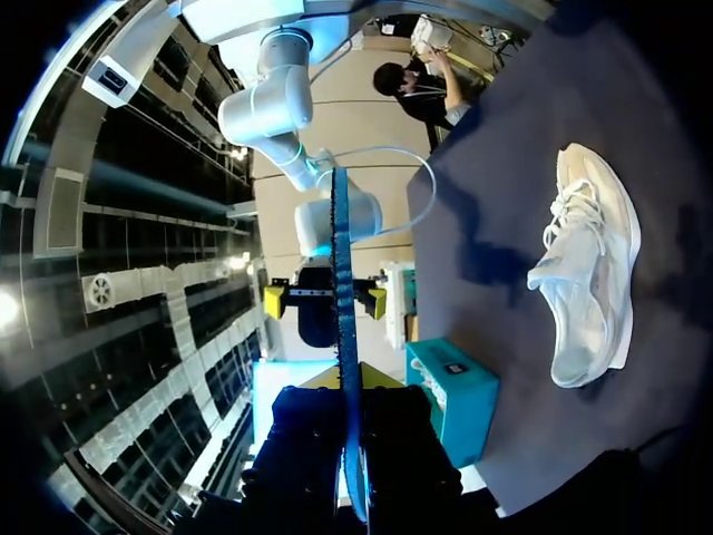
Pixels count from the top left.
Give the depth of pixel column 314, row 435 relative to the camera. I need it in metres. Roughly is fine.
I'd say 0.07m.
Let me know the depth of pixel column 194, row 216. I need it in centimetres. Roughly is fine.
Around 488cm.
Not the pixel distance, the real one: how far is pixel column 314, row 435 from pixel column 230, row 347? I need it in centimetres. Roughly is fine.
686cm or so.
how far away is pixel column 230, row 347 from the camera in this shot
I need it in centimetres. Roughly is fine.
Maybe 566cm.
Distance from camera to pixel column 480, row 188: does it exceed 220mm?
Yes
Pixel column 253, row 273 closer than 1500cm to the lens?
Yes
